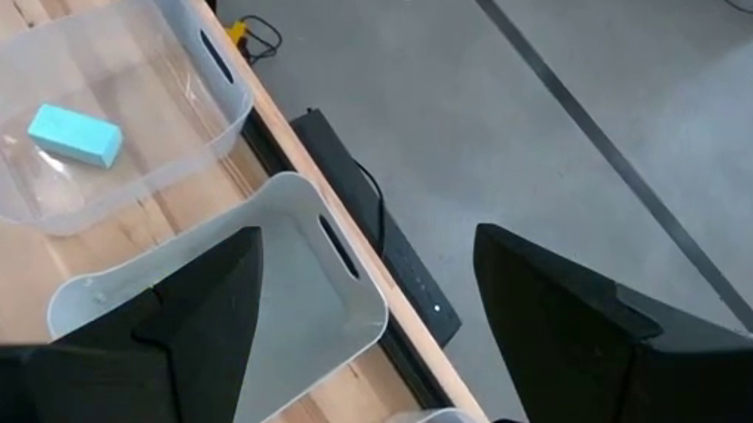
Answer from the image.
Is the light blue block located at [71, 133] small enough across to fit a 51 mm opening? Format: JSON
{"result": true}
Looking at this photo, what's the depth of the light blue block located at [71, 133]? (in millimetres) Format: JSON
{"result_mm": 384}
